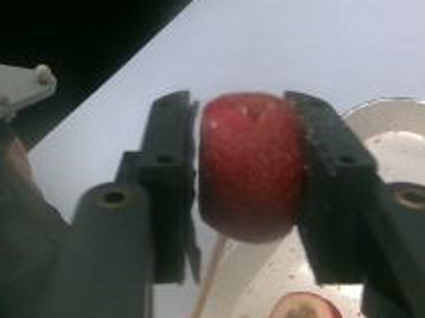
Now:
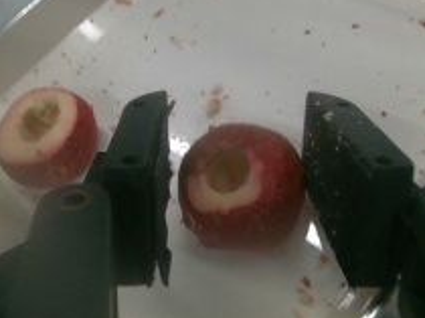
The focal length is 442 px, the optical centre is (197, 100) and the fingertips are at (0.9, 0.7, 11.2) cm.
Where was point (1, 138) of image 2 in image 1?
out of view
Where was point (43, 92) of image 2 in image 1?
[297, 295]
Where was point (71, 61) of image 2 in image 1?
[300, 257]
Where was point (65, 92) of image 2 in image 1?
[317, 297]
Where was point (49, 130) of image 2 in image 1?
out of view
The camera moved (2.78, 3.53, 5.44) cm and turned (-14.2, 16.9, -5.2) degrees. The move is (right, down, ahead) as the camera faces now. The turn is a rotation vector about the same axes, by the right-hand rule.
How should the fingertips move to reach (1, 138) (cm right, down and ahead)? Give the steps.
Match in image 1: out of view, so can't triangulate
Estimated depth: about 12.9 cm
Right of the camera = (x - centre x) * depth / focal length = (1 - 197) * 12.9 / 442 = -5.7 cm
Down from the camera = (y - centre y) * depth / focal length = (138 - 100) * 12.9 / 442 = 1.1 cm
Offset = (right, down, depth) - fingertips = (-5.7, 1.1, 12.9) - (0.9, 0.7, 11.2) = (-6.6, 0.4, 1.7) cm
Between the fingers? no
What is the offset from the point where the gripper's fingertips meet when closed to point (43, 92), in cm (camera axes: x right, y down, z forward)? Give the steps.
Match in image 1: (297, 295)
Lens distortion: small
With the camera's turn undone = (297, 295) rotated by (14.2, -16.9, 5.2) degrees = (150, 174)
Disparity in x = 150 - 43 = 107 px
Pixels from centre = 150 - 197 = -47 px
Depth = (focal length * move right - pixels from centre * move ahead) / disparity = (442 * 2.78 - (-47) * 5.44) / 107 = (1228.76 - (-255.68)) / 107 = 1484.44 / 107 = 13.9 cm
Right of the camera = (x - centre x) * depth / focal length = (43 - 197) * 13.9 / 442 = -4.8 cm
Down from the camera = (y - centre y) * depth / focal length = (92 - 100) * 13.9 / 442 = -0.3 cm
Offset = (right, down, depth) - fingertips = (-4.8, -0.3, 13.9) - (0.9, 0.7, 11.2) = (-5.7, -1.0, 2.7) cm
Between the fingers? no
